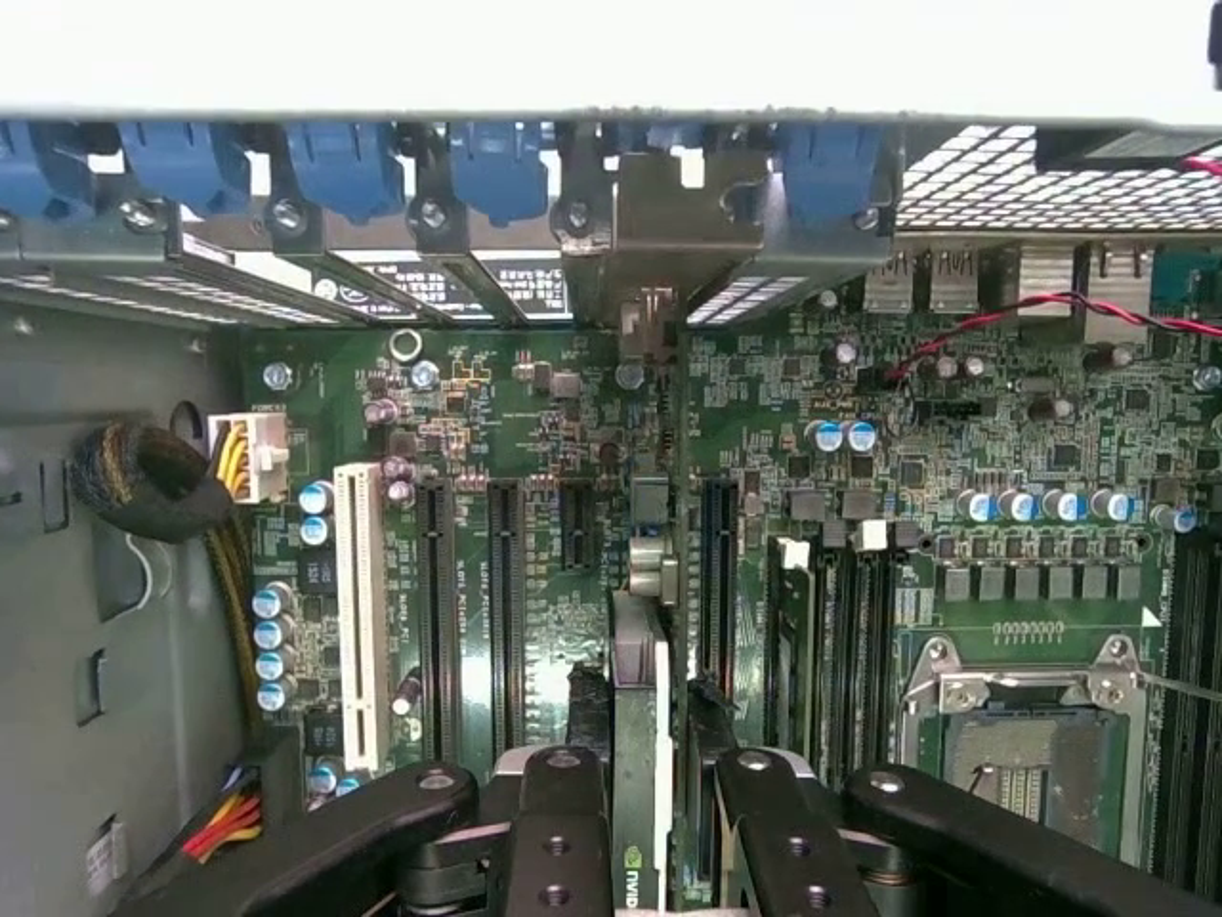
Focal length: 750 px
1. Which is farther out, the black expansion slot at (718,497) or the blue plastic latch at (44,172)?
I think the black expansion slot.
